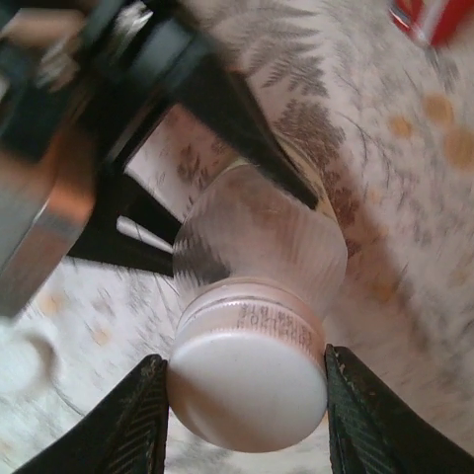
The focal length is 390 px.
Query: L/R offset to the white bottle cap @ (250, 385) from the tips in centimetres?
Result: right 0.1 centimeters
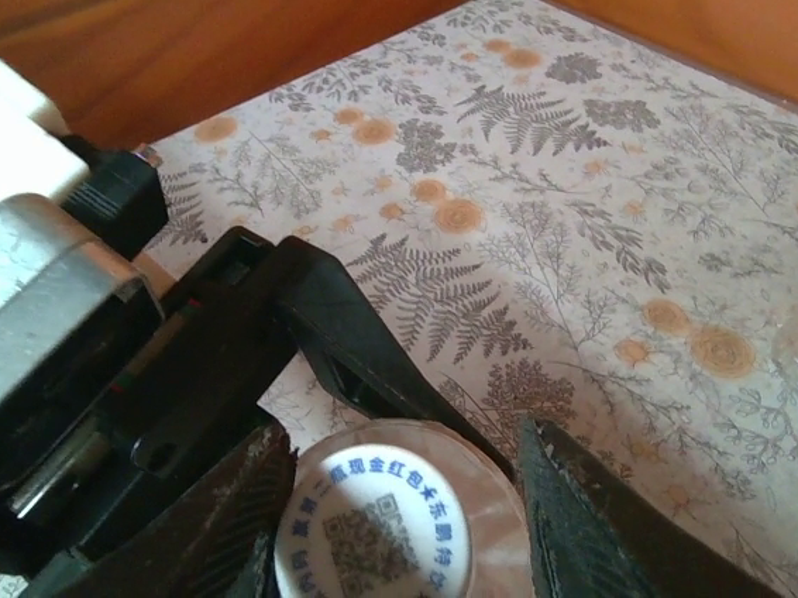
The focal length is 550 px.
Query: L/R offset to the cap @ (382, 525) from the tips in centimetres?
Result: left 0.4 centimeters
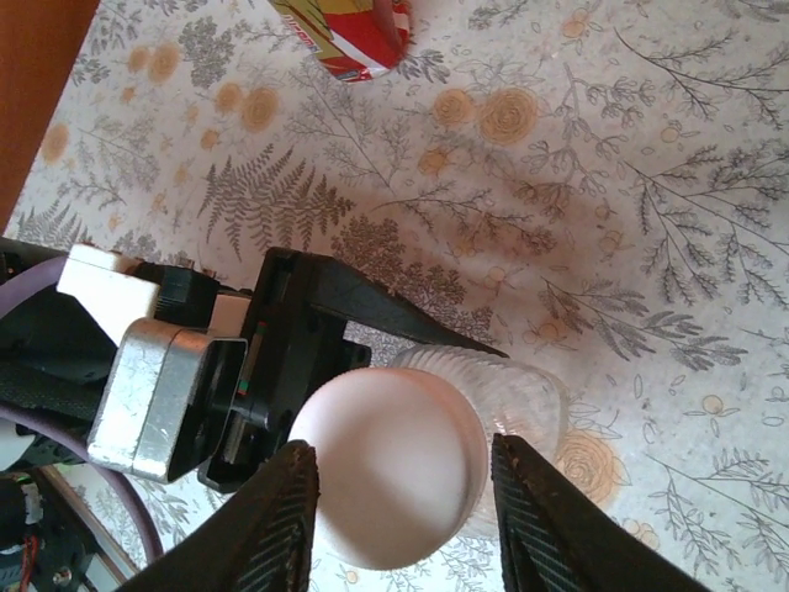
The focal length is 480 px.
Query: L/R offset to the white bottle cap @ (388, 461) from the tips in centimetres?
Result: left 0.4 centimeters
